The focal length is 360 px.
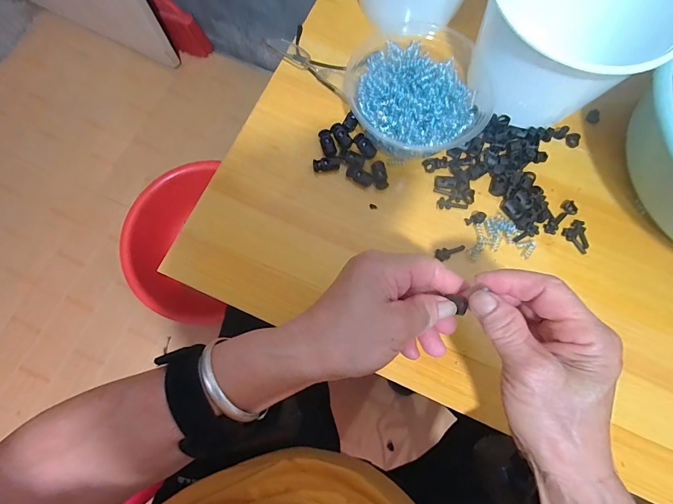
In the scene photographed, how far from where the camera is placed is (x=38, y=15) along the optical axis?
1.083m

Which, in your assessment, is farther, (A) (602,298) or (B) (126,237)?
(B) (126,237)

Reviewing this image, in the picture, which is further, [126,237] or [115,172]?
[115,172]

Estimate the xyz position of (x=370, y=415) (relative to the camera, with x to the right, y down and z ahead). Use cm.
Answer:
(7.4, 36.1, 78.8)

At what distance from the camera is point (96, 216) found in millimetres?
903

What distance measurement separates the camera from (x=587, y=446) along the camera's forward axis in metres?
0.188

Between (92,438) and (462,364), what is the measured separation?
27.6 cm

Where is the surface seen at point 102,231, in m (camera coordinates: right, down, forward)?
(-0.581, -0.051, 0.889)

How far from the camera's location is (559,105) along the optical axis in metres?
0.353

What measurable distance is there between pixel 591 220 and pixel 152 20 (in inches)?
42.63

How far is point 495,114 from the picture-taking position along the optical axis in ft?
1.210

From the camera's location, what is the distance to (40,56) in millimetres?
1059

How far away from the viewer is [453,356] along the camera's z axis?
325mm

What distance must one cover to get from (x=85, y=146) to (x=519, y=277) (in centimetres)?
112.8

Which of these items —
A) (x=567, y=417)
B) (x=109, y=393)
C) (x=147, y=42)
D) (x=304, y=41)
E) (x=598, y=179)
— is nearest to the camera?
(x=567, y=417)

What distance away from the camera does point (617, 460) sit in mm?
313

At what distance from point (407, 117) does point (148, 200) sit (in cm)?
64.0

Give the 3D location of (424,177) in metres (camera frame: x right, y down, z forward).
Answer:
(0.089, -0.077, 0.365)

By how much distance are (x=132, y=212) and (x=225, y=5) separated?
1.828 feet

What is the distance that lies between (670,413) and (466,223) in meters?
0.248

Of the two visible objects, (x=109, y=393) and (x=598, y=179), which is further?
(x=598, y=179)

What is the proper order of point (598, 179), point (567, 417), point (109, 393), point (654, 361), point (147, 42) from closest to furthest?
point (567, 417), point (109, 393), point (654, 361), point (598, 179), point (147, 42)

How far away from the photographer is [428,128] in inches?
13.35
